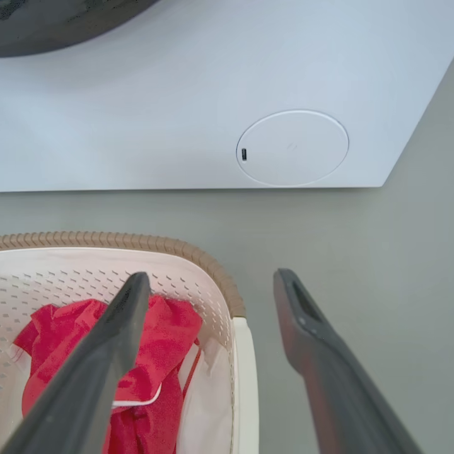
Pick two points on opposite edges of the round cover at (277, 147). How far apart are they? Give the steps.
Actual size ~ 9.6 cm
Opposite edges: (237, 147), (348, 147)
Size in the image = 348 - 237 = 111 px
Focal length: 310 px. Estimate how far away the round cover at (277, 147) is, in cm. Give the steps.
Depth = focal length * actual size / size in the image = 310 * 9.6 / 111 = 26.8 cm
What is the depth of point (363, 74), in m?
0.201
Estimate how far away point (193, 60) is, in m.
0.206
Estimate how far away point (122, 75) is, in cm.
22.4
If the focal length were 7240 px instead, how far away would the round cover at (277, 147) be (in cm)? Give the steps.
Depth = focal length * actual size / size in the image = 7240 * 9.6 / 111 = 626.2 cm
